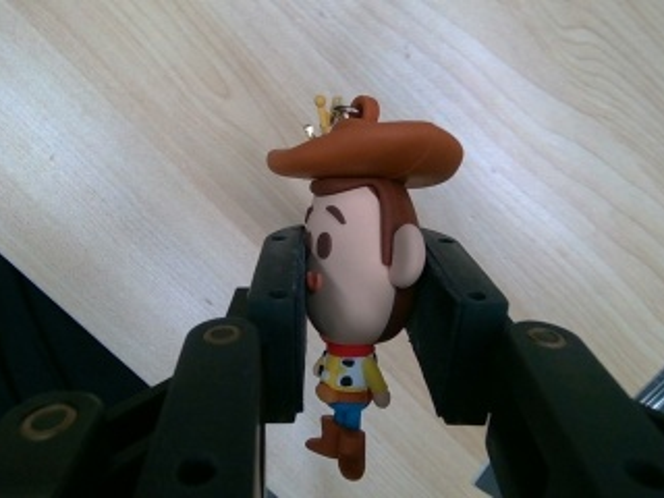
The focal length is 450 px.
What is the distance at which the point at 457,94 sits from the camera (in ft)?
0.76

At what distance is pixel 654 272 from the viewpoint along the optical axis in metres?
0.26

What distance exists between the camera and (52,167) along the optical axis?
215 millimetres

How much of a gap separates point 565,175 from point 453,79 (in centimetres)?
7.9

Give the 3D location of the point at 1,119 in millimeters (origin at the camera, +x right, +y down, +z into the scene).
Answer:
(-159, -62, 210)

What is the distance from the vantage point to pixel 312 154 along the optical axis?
88 millimetres

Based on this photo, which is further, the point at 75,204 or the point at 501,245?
the point at 501,245

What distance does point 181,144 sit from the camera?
0.723 feet

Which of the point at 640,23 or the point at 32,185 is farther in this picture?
the point at 640,23

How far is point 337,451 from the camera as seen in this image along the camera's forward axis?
96 mm

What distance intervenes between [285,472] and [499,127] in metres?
0.22

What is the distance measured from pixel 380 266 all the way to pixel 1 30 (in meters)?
0.23

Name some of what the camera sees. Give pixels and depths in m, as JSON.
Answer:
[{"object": "small cowboy figurine keychain", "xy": [360, 268], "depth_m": 0.090}]

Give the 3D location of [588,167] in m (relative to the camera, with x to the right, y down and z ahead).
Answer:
(0.137, -0.044, 0.244)

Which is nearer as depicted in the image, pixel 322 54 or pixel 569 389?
pixel 569 389

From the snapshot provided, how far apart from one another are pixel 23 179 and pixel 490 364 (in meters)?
0.23

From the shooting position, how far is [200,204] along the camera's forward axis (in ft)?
0.74

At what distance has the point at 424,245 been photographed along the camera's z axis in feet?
0.30
